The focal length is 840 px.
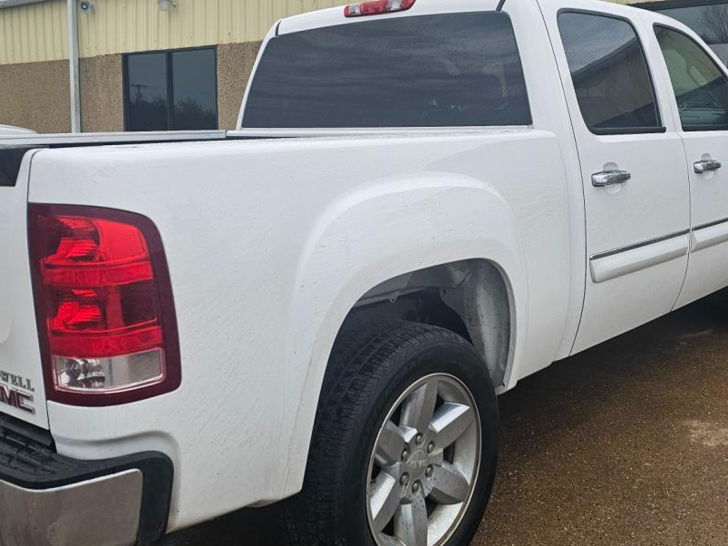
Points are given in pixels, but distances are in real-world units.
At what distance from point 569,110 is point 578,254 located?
53 cm

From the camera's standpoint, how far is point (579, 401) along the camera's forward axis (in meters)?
4.12

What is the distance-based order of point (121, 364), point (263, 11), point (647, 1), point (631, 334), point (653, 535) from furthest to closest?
point (263, 11)
point (647, 1)
point (631, 334)
point (653, 535)
point (121, 364)

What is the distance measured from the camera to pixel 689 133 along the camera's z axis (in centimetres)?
381

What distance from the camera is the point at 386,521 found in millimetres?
2376

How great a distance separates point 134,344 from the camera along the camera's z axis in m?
1.79

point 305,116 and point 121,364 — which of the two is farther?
point 305,116

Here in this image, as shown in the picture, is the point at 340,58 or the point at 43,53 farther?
the point at 43,53

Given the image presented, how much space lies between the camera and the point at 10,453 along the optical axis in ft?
6.20

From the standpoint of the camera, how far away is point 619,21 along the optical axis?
3620 mm

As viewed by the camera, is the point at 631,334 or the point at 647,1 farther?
the point at 647,1

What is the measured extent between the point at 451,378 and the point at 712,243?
2051 millimetres

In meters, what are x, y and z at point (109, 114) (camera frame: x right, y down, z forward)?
(-4.58, -2.86, 15.03)

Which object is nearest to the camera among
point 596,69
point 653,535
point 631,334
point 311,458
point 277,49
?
point 311,458

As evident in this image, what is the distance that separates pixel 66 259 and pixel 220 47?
11848mm

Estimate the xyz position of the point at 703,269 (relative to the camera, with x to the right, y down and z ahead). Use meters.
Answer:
(1.62, -0.02, 3.99)

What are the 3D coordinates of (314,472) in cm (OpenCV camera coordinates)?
(-13, 51, 219)

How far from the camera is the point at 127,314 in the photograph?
177 centimetres

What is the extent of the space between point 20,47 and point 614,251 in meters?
15.9

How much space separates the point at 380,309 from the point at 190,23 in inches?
464

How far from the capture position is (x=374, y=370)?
7.43 feet

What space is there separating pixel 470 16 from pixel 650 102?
97 cm

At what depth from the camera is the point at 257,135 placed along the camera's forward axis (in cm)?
350
